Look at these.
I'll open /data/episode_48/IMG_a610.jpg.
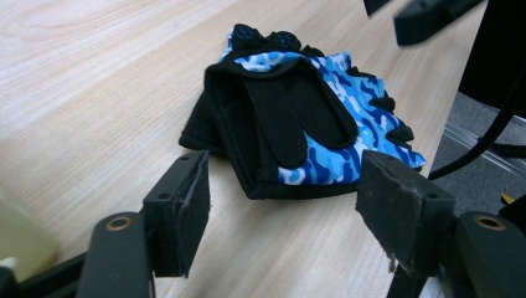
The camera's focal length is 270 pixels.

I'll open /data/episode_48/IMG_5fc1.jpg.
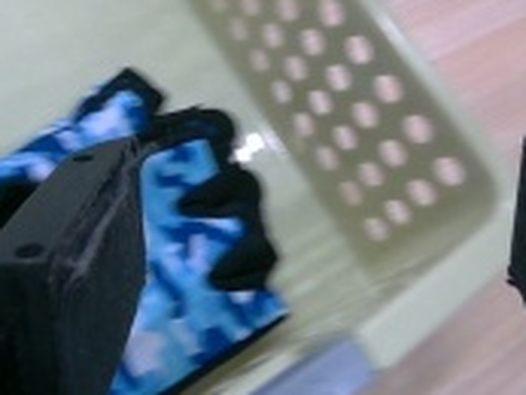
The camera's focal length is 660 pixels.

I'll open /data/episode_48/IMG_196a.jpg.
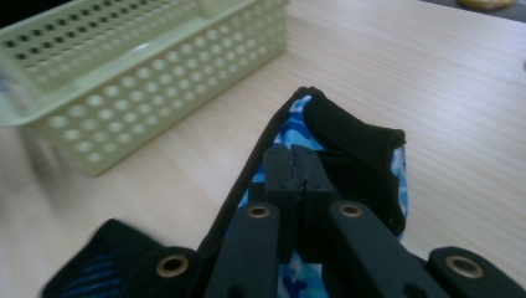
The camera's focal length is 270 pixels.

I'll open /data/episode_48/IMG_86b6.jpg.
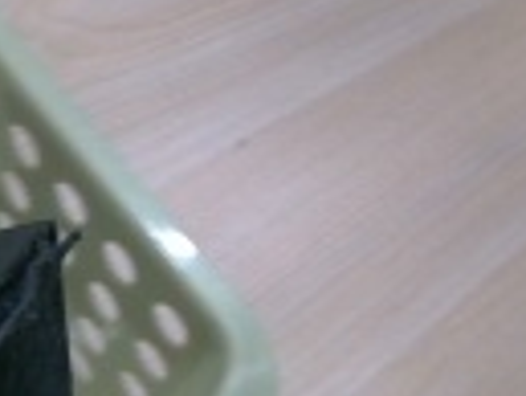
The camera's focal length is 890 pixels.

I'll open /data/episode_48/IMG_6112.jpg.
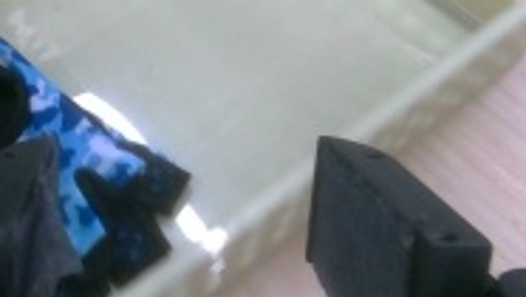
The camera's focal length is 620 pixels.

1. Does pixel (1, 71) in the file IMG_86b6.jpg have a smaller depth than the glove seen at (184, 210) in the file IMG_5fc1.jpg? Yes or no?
yes
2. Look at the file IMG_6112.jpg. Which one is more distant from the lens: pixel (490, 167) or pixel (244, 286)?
pixel (490, 167)
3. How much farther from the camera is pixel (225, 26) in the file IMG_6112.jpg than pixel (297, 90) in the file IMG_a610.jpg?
16.0 cm
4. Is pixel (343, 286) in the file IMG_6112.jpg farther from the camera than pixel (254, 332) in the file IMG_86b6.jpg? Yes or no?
no
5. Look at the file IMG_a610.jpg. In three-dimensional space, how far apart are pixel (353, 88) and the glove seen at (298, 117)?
6.6 cm
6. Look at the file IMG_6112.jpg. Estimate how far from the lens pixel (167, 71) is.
27.5 cm
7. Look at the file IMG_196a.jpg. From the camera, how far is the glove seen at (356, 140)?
11.6 cm
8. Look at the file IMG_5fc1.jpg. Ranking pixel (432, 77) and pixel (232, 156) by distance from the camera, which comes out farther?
pixel (232, 156)
